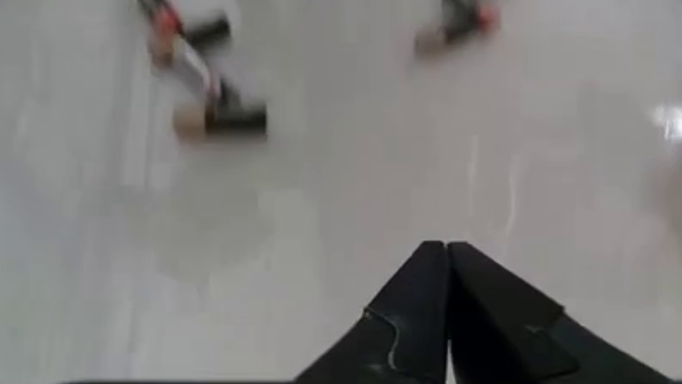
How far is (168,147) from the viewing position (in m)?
0.301

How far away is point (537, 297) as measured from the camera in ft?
0.253

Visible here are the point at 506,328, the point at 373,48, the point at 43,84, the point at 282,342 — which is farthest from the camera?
the point at 373,48

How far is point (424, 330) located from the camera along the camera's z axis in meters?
0.069

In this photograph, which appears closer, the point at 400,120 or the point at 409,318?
the point at 409,318

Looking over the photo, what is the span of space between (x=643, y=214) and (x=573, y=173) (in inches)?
1.74

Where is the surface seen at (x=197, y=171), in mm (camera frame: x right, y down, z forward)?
(-73, -11, 294)

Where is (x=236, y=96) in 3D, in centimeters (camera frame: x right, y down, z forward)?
(-5.8, -5.4, 31.8)

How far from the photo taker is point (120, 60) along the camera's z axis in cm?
33.2

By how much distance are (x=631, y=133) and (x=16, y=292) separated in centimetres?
33.8

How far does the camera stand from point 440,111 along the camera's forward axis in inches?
12.88

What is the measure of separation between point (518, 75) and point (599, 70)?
59mm

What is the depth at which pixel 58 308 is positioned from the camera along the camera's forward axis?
0.253 meters

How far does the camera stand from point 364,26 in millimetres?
363

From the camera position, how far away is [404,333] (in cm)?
6.8

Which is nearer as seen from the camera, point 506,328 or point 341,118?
point 506,328

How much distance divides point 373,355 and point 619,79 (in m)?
0.356

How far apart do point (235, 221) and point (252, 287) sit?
0.036m

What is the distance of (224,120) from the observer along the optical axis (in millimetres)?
301

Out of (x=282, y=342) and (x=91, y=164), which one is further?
(x=91, y=164)

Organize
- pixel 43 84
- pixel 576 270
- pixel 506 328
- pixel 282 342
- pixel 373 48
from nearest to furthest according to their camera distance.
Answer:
pixel 506 328, pixel 282 342, pixel 576 270, pixel 43 84, pixel 373 48

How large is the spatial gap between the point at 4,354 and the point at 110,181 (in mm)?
88

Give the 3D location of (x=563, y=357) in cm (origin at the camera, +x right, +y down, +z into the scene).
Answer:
(2.5, 1.9, 6.1)
